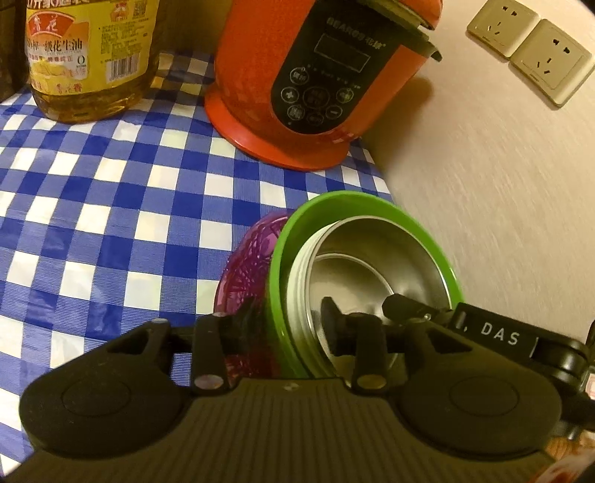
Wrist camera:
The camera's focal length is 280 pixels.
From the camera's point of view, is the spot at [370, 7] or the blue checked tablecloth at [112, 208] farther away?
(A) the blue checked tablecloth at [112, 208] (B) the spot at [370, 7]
(A)

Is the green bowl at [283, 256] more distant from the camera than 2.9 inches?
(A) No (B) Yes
(B)

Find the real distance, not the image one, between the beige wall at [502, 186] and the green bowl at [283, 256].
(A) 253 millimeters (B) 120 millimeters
(A)

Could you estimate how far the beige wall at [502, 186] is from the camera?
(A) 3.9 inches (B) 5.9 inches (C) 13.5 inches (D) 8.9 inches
(D)

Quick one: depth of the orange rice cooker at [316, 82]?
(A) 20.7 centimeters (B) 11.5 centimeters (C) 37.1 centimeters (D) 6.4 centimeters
(A)

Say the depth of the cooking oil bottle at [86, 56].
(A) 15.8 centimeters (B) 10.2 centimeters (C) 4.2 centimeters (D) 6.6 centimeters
(A)

